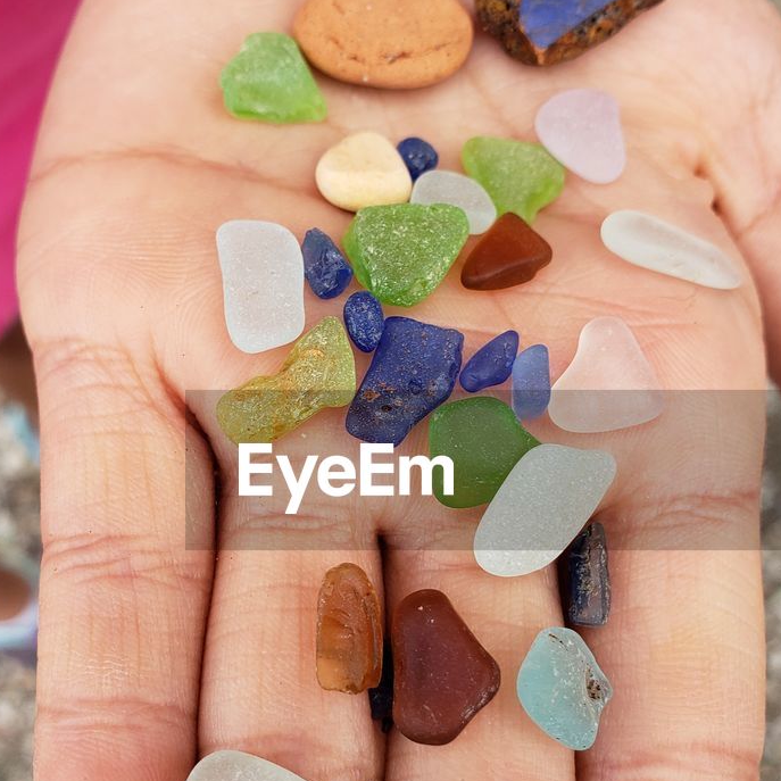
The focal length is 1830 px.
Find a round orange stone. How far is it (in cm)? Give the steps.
Position in the image: (384, 27)
Edges: (295, 21), (473, 36)
Apparent span = sqrt((473 - 295)^2 + (36 - 21)^2) = 179 px
Physical span: about 1.9 cm
Depth = focal length * physical span / apparent span = 1830 * 1.9 / 179 = 19.4 cm
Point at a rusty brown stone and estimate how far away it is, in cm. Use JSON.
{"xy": [578, 39], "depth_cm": 19.7}
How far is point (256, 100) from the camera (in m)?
0.189
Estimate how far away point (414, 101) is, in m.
0.198
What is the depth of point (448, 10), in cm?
19.7
